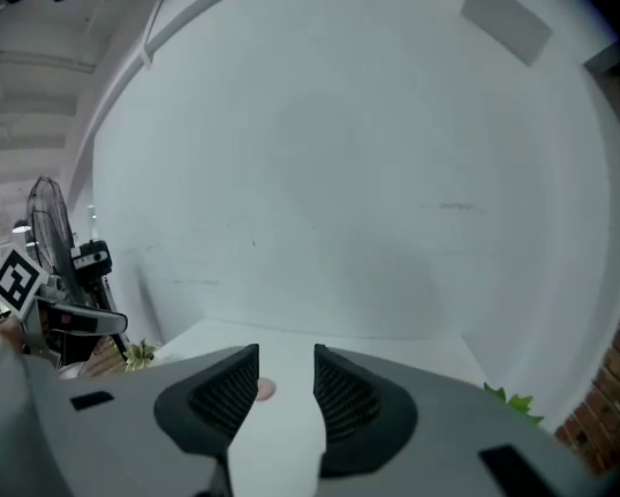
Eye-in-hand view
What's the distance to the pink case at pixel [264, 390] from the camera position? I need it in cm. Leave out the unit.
25.8
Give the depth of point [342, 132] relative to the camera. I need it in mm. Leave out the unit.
334
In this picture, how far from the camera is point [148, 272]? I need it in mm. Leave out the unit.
597
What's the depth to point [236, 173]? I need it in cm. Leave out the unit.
40.8
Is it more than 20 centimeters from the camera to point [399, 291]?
yes
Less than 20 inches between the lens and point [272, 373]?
yes
